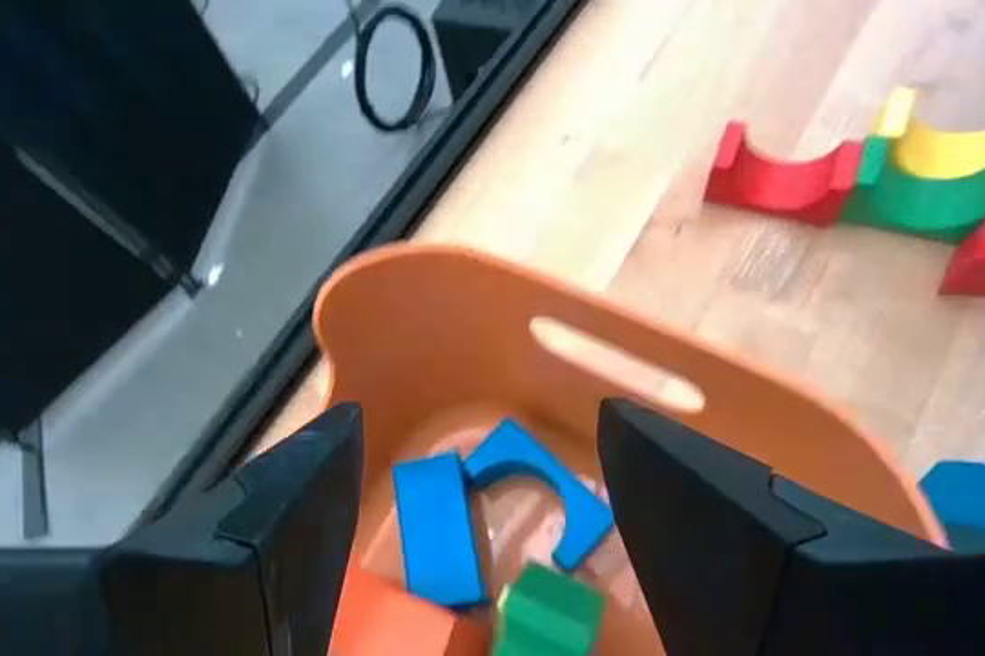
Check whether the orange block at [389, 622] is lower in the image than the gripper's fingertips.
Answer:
yes
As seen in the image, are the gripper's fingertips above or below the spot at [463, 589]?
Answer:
above
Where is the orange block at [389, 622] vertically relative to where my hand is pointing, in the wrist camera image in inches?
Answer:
4.6 in down
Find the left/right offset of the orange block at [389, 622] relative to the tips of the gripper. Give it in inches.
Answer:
0.9 in to the left
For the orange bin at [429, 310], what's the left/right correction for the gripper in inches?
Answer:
0.3 in to the left
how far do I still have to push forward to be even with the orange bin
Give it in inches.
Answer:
approximately 4.3 in
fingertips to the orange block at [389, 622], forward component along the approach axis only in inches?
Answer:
approximately 2.8 in
